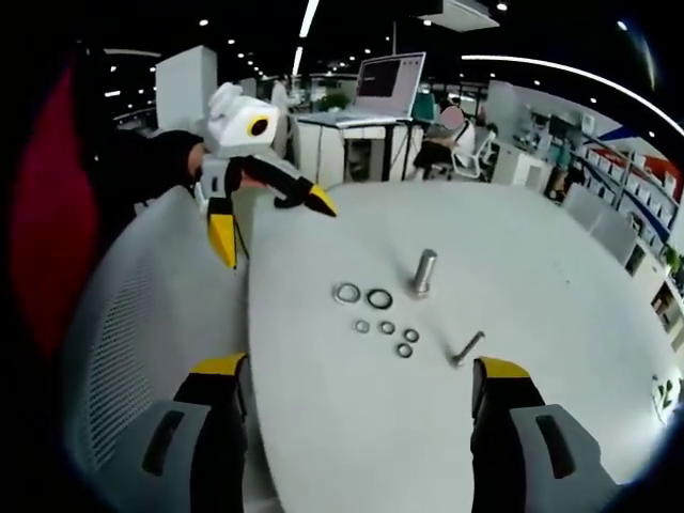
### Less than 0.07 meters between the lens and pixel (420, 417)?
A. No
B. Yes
A.

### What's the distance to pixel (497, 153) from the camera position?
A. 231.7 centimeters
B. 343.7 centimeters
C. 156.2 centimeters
A.

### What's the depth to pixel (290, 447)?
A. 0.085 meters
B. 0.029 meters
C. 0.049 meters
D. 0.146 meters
D.

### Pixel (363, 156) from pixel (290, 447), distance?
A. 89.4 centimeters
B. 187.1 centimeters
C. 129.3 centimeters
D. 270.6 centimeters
D.

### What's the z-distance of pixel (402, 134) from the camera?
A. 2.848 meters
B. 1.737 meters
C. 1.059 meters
B.

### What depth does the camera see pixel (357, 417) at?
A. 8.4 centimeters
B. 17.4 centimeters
B.

